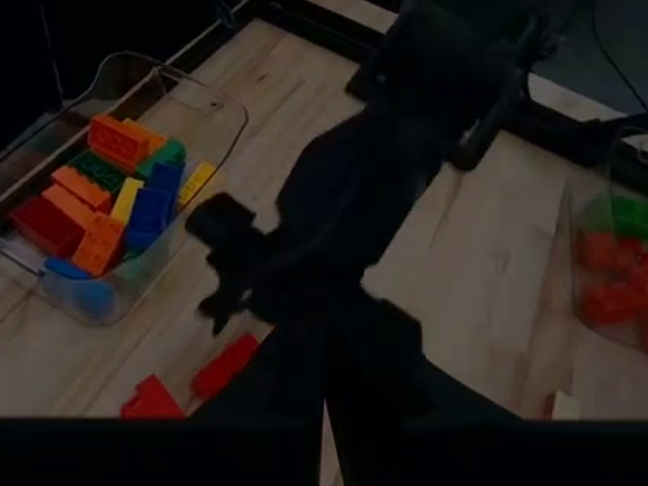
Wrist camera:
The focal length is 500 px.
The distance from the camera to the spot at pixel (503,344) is 55.2 centimeters.
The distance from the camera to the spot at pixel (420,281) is 57.5 centimeters.
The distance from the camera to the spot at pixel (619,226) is 65.0 centimeters.
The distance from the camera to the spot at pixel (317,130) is 68.8 centimeters.
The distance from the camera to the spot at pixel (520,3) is 30.1 centimeters.
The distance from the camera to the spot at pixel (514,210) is 68.9 centimeters.
